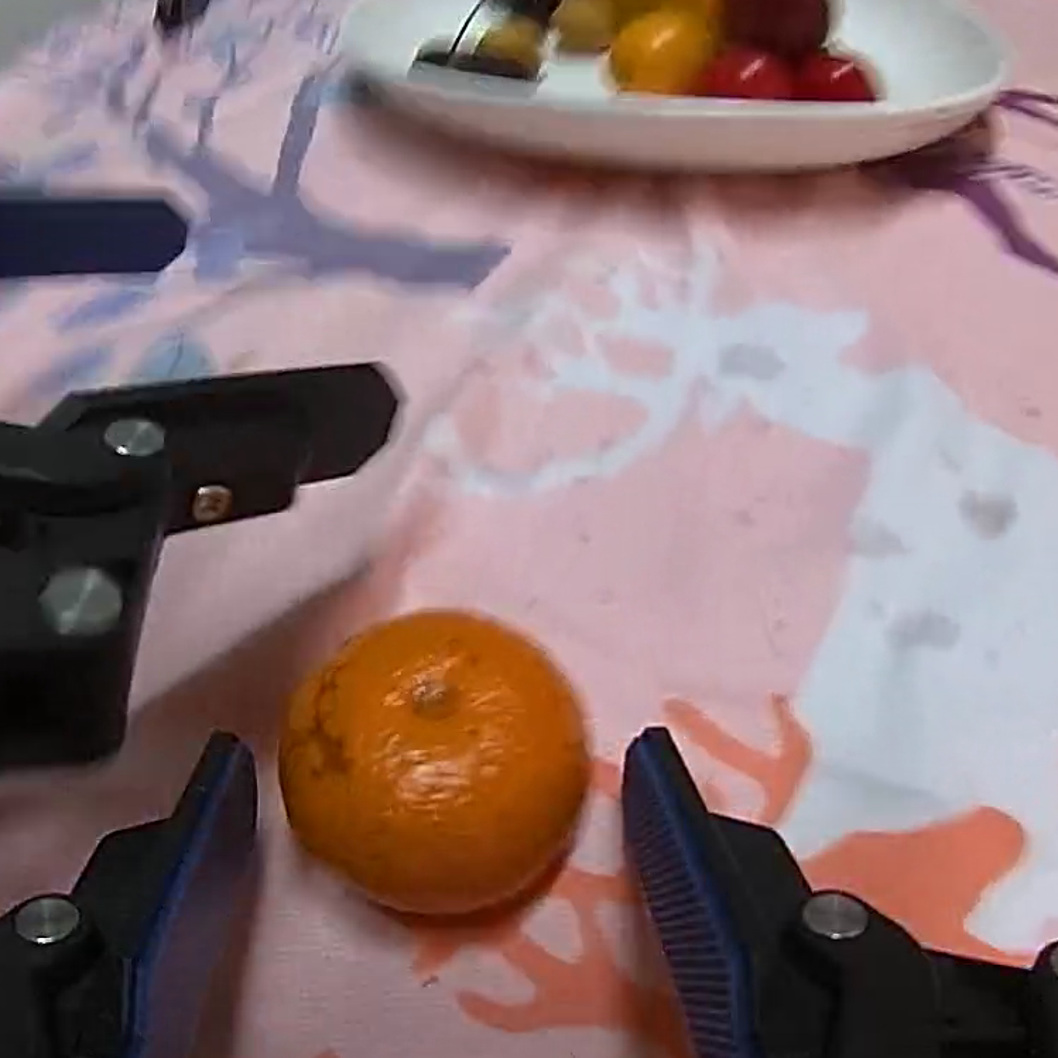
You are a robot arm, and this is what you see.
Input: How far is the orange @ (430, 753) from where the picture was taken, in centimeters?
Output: 10.8
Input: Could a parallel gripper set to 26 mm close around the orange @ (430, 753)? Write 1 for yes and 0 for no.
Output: 0
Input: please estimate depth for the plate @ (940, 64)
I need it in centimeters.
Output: 26.0
